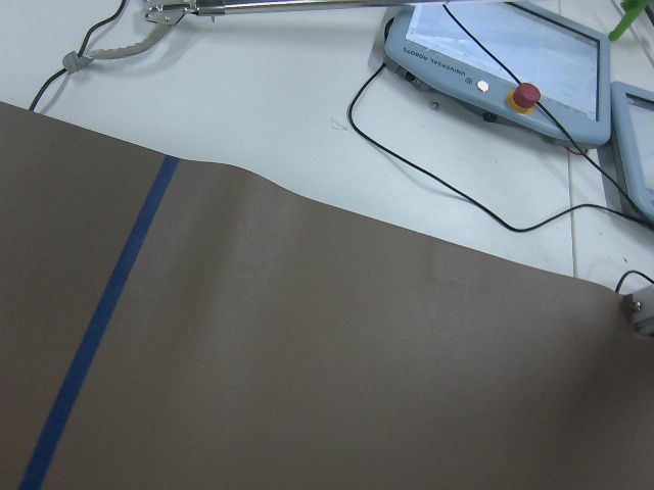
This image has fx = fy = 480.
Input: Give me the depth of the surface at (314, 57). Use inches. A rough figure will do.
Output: 22 in
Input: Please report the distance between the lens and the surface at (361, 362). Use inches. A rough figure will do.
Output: 12 in
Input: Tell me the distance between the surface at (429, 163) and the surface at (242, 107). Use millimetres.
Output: 213 mm
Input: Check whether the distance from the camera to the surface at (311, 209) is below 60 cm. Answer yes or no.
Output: yes
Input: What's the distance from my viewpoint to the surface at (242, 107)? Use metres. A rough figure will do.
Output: 0.50 m
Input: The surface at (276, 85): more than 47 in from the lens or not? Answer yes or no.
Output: no
